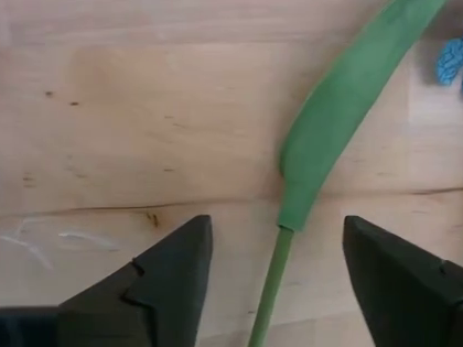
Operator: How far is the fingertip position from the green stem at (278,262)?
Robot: 0.4 in
